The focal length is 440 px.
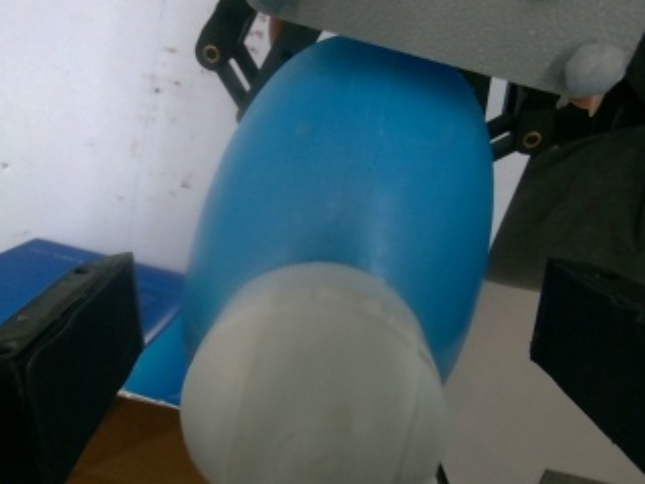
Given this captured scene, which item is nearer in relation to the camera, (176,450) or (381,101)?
(381,101)

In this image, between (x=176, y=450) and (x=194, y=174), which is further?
(x=194, y=174)

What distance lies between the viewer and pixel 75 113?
0.338 meters

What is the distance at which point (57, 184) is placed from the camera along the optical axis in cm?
35.5

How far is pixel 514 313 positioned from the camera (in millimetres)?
1172

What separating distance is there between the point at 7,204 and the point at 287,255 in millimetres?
393

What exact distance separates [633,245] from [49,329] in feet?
1.794

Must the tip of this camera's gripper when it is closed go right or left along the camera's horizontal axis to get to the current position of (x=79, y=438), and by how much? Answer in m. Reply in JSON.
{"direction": "left", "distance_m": 0.049}

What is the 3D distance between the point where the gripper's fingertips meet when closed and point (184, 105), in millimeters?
274

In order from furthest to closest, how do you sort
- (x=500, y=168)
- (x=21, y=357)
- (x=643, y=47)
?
(x=643, y=47), (x=500, y=168), (x=21, y=357)

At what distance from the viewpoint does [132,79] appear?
1.086 feet

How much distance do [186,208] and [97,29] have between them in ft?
0.497

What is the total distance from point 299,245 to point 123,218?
0.334 meters

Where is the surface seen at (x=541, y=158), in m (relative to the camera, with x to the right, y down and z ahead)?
(0.258, -0.099, 0.535)

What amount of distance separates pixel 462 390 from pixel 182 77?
3.822 feet

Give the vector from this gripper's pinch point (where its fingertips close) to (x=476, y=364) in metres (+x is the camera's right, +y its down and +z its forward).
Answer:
(0.414, 0.323, 1.101)

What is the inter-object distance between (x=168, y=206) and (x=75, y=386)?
0.299m

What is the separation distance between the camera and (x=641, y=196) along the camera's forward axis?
1.573 ft

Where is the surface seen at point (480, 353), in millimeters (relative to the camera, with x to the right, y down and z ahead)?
(423, 301, 1205)

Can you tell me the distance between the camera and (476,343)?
119.6cm

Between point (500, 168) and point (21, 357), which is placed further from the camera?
point (500, 168)

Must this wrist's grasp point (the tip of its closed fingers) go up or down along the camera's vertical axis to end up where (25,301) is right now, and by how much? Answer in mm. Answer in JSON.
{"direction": "down", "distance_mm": 32}

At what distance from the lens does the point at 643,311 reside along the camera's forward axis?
0.085 m

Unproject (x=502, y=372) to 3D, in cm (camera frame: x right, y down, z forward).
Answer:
(48.8, 35.4, 122.4)

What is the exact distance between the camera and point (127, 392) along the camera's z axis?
22.5 cm

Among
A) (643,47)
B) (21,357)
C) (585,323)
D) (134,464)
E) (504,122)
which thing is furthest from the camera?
(643,47)

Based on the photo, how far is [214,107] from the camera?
338 mm
